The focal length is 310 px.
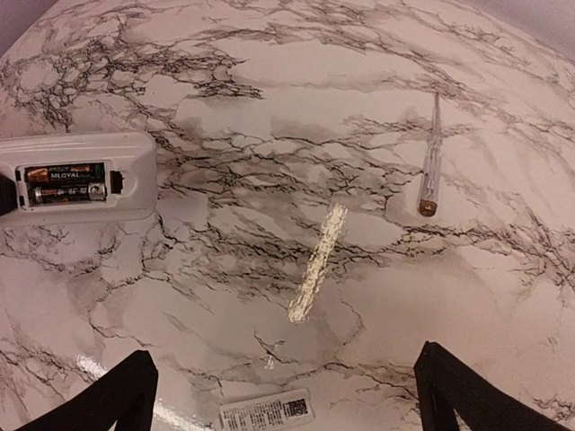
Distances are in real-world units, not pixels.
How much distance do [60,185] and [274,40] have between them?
256 millimetres

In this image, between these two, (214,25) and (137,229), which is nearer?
(137,229)

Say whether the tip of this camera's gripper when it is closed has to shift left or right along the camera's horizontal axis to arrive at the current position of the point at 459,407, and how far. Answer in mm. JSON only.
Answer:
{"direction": "right", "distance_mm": 47}

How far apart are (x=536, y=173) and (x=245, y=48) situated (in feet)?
1.041

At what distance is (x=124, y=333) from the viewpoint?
7.39 inches

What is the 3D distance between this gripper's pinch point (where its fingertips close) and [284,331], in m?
0.096

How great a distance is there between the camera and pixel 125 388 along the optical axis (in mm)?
72

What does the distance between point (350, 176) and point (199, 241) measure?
12.0 cm

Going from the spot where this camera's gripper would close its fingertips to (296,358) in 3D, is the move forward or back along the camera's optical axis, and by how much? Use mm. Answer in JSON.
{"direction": "forward", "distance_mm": 87}

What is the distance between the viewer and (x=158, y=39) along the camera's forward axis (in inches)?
12.13

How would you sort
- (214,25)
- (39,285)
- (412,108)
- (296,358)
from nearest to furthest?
(296,358)
(39,285)
(412,108)
(214,25)

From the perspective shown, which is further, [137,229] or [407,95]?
[407,95]

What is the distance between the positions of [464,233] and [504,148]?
0.108 meters

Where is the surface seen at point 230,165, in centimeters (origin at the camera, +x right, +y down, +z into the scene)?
(-3.9, -3.7, 23.4)

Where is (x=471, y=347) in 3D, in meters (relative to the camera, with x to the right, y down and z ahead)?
(0.133, 0.094, 0.174)

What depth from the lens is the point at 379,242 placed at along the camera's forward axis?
0.207 metres

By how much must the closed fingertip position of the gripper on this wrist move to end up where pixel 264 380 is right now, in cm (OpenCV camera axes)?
(-1.3, 5.4, 8.2)

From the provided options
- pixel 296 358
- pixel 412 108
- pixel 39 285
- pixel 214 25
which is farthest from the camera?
pixel 214 25

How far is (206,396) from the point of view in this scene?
0.563 feet

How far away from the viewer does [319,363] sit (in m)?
0.179

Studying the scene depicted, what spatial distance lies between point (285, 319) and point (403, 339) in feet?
0.262

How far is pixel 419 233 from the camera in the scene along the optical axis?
0.208m

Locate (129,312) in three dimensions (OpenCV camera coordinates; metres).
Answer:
(-0.107, 0.070, 0.194)

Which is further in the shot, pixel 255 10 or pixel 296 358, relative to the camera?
pixel 255 10

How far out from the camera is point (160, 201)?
0.225 m

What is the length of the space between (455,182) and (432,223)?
44 millimetres

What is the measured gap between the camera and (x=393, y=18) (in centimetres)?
30.9
